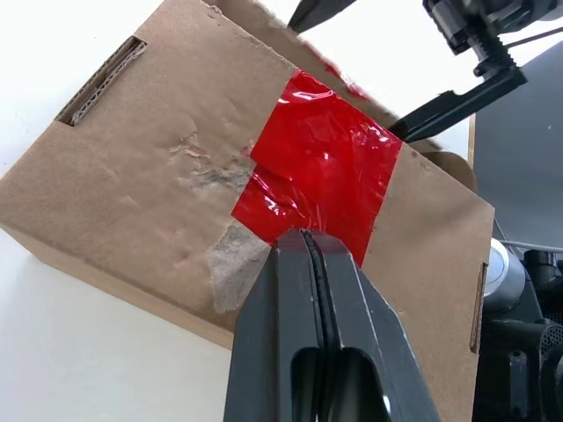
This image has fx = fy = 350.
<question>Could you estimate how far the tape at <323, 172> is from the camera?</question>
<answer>Roughly 126 millimetres.</answer>
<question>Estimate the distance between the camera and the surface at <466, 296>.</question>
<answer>Depth: 133 millimetres.</answer>
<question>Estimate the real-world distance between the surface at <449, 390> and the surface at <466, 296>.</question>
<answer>Best guess: 36 millimetres.</answer>
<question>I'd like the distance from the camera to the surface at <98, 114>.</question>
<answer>I'd say 98 millimetres.</answer>
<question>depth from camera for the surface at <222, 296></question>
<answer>The depth is 94 millimetres.</answer>
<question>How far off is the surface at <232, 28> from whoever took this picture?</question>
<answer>125 millimetres, roughly.</answer>
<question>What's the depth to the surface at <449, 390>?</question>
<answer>117 millimetres from the camera.</answer>
